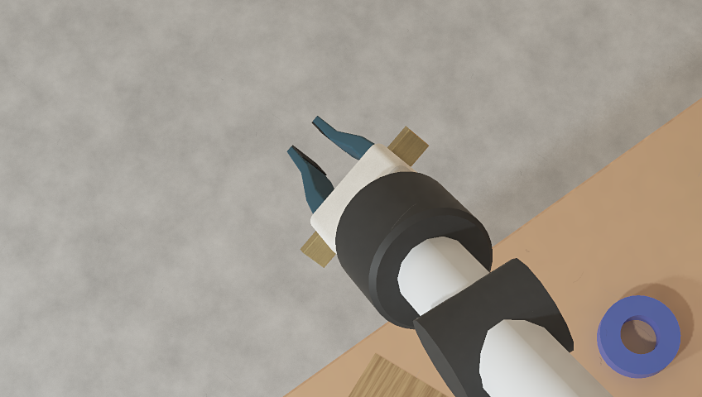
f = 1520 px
Is it pixel (425, 275) or pixel (494, 213) that's farther from the camera?
pixel (494, 213)
Is it pixel (229, 344) or pixel (660, 365) that's farther from the camera?
pixel (229, 344)
Is it pixel (675, 356) or pixel (528, 16) that's farther from the camera?
pixel (528, 16)
distance from camera to pixel (24, 46) in m? Just the number.
2.25
